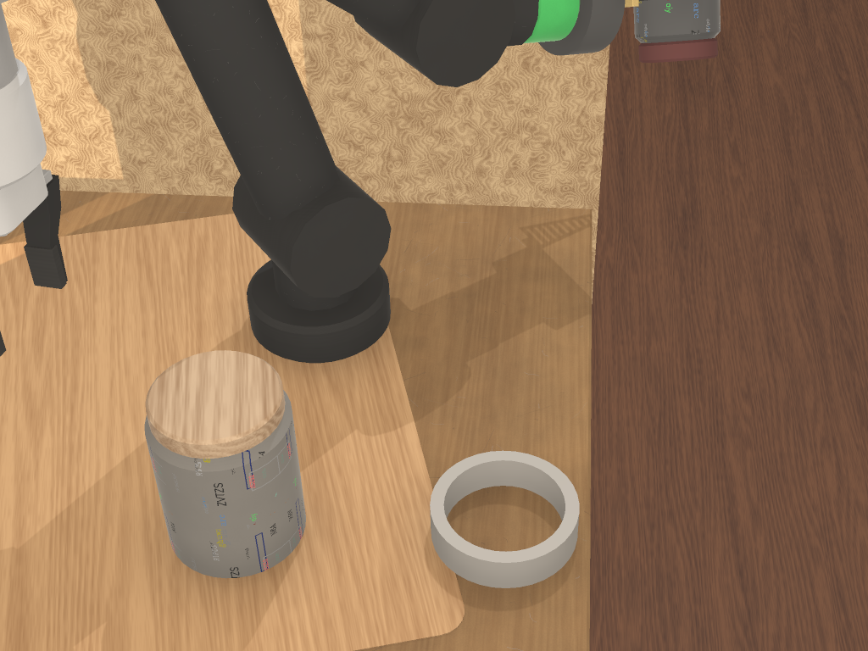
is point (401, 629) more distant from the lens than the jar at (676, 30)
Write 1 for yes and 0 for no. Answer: 0
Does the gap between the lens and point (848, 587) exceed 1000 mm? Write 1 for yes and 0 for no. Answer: 1
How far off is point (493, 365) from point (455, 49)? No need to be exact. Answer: 229 mm
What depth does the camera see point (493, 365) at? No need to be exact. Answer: 957 mm
